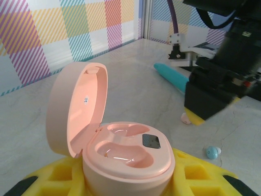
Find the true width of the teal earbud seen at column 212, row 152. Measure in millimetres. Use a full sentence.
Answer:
The width of the teal earbud seen at column 212, row 152 is 26 mm.
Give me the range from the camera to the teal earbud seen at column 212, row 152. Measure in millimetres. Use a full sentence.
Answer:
The camera is separated from the teal earbud seen at column 212, row 152 by 256 mm.
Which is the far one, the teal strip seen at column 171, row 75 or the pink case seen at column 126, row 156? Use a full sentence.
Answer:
Comparing the pink case seen at column 126, row 156 and the teal strip seen at column 171, row 75, the more distant object is the teal strip.
